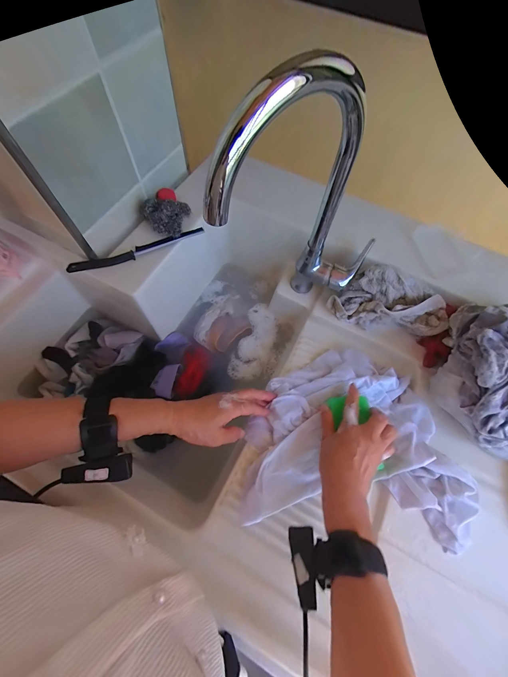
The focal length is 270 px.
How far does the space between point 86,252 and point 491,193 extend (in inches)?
29.84

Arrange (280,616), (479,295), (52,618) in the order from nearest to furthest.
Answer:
(52,618), (280,616), (479,295)

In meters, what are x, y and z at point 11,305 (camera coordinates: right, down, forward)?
(-0.405, -0.056, 0.450)

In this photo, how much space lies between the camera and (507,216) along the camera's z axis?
554 mm

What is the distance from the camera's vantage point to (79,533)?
0.213m

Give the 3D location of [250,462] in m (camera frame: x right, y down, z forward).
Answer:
(-0.005, 0.179, 0.387)

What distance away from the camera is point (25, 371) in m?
0.495

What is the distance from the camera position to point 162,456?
47.2 cm

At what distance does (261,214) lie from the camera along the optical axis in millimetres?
551

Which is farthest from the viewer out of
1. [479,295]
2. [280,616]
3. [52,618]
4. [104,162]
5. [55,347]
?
[55,347]

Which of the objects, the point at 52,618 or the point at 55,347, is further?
the point at 55,347

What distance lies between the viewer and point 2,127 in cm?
25.2

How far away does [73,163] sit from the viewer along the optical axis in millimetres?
314

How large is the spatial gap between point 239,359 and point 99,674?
422 millimetres

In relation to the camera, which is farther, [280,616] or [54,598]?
[280,616]

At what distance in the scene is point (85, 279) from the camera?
421mm

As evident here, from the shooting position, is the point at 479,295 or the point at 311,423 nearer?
the point at 311,423

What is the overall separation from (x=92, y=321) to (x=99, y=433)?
326mm

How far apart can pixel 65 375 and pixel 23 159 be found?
359 millimetres

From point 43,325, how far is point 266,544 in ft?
1.690

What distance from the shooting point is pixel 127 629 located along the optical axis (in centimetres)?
16.8

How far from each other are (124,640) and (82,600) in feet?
0.117

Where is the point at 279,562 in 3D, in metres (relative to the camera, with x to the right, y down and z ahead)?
(0.032, 0.282, 0.339)
